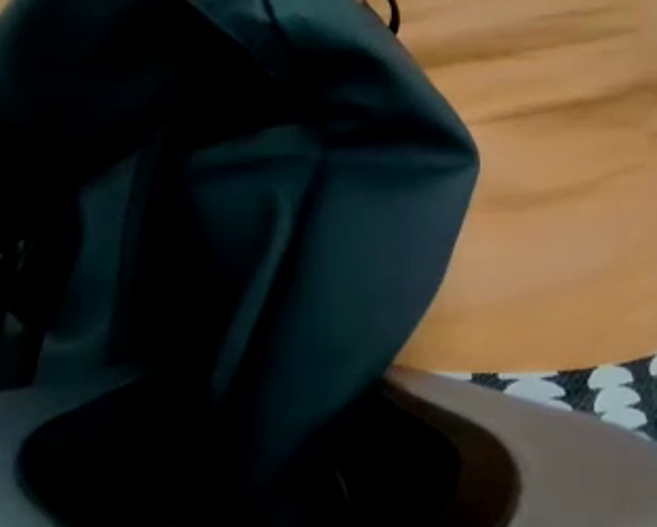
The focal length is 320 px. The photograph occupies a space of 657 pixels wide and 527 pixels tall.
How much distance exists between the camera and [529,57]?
0.14m

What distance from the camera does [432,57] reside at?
14.9 centimetres

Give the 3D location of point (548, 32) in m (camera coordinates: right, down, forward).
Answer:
(0.123, -0.113, 0.128)

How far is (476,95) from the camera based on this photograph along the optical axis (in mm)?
149

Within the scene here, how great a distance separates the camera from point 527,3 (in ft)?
0.41

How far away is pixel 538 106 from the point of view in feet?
0.47

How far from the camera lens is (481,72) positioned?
14.6 centimetres

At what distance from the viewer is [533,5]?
12.3cm

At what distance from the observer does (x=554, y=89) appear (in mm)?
138

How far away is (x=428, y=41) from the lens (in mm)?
145
